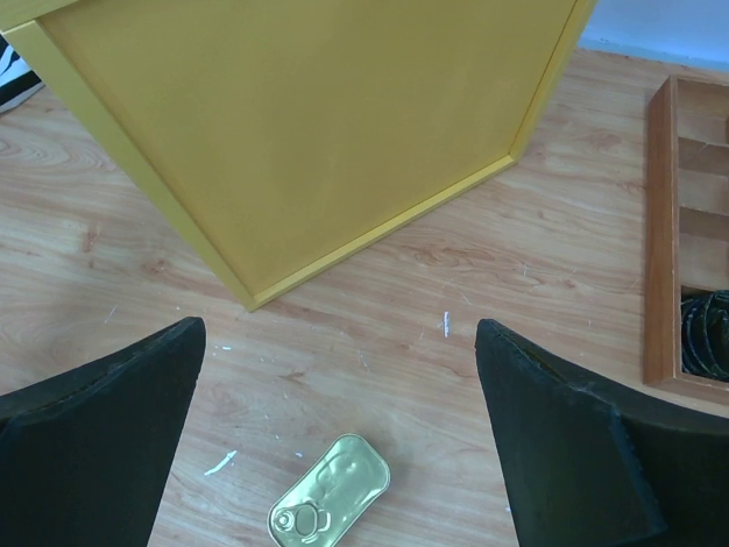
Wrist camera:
- Can you tell how far the brown compartmented tray at x=662, y=239 is from the camera?
- 45.1 cm.
- Please compute the straight-line distance between point x=198, y=403 and point x=486, y=218.
- 35.2 cm.
- depth of point x=148, y=177
- 24.1 cm.
